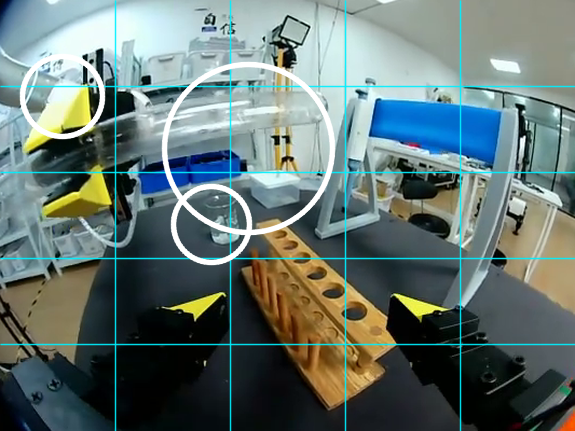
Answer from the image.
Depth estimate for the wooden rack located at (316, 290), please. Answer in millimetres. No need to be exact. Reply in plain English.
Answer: Along the camera's viewing axis, the wooden rack located at (316, 290) is 195 mm out.
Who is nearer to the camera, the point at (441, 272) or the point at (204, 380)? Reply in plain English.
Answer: Depth-wise, of the point at (441, 272) and the point at (204, 380), the nearer is the point at (204, 380).
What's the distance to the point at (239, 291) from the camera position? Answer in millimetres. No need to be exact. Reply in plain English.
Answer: Looking through the camera, the point at (239, 291) is about 315 mm away.
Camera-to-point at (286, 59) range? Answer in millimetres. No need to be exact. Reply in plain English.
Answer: The point at (286, 59) is at a depth of 1656 mm.
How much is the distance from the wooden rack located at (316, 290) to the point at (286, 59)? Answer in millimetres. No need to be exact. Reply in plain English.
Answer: The point at (286, 59) lies at a distance from the wooden rack located at (316, 290) of about 2055 mm.
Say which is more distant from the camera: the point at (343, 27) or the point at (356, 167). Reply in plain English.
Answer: Of the point at (343, 27) and the point at (356, 167), the more remote from the camera is the point at (343, 27).
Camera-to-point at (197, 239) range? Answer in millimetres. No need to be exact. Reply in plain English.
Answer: From the lens, the point at (197, 239) is about 457 mm away.
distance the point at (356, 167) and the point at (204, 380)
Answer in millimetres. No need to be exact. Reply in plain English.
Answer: The segment joining the point at (356, 167) and the point at (204, 380) has a length of 357 mm.
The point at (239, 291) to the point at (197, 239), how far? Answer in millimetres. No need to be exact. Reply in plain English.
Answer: The point at (239, 291) and the point at (197, 239) sit about 196 mm from each other.
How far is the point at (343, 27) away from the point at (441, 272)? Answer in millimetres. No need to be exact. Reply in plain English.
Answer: Between the point at (343, 27) and the point at (441, 272), the distance is 3247 mm.
